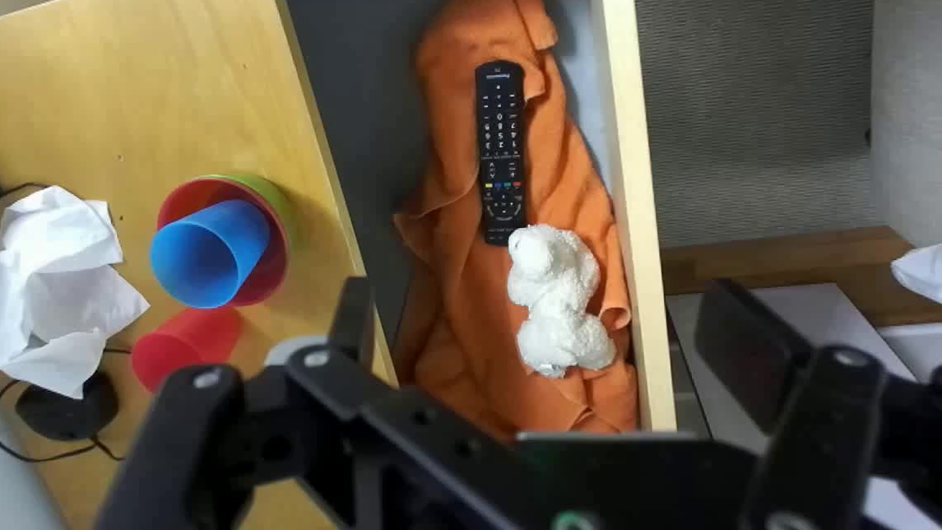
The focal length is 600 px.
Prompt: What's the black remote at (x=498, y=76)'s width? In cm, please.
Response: 4.9

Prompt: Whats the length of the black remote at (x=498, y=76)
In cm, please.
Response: 20.9

